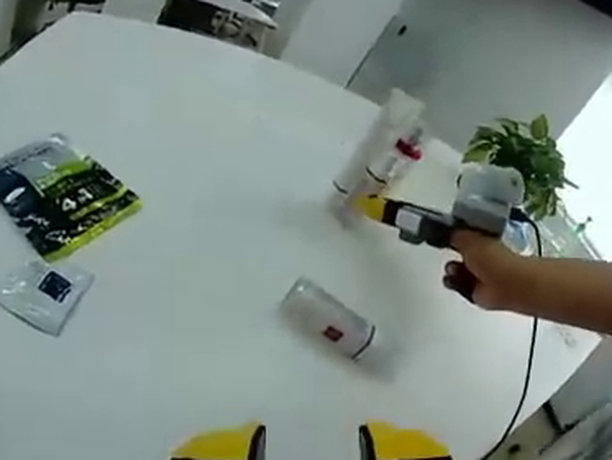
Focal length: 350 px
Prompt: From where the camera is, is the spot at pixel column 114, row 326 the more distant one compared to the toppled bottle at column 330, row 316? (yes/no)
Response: No.

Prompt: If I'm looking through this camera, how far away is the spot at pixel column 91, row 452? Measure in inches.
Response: ~5.5 in.

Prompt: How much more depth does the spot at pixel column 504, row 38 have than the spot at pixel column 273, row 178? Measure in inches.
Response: ~71.7 in.

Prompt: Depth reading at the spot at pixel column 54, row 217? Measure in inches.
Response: ~9.3 in.

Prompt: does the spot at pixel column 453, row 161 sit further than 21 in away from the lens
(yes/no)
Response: Yes.

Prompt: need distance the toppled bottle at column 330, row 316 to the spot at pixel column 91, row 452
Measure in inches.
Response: ~8.4 in.

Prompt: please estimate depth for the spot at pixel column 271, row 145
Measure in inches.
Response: ~20.9 in.

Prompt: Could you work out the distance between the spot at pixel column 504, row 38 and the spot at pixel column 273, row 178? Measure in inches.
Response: ~117.3 in.

